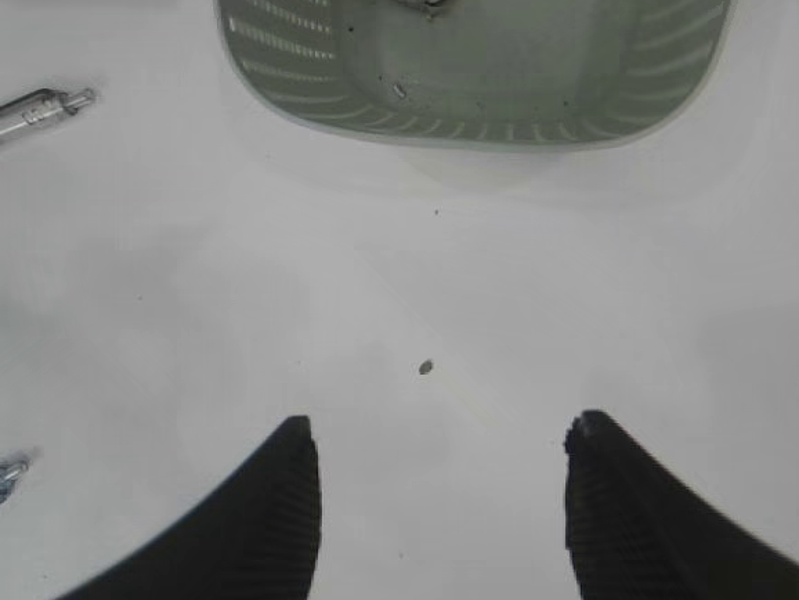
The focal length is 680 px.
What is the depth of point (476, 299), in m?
0.302
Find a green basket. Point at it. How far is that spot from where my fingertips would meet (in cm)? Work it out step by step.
Where the fingertips would meet: pixel (438, 433), depth ≈ 12.1 cm
Green basket: pixel (470, 68), depth ≈ 28.7 cm
Ahead = object depth - fingertip depth = 28.7 - 12.1 = 16.6 cm
Right of the fingertips ≈ 1.2 cm
Down from the fingertips ≈ -12.0 cm
Straight-line distance = √(ahead² + right² + down²) = √(16.6² + 1.2² + (-12.0)²) = 20.5 cm
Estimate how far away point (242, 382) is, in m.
0.319
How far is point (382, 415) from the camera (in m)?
0.315
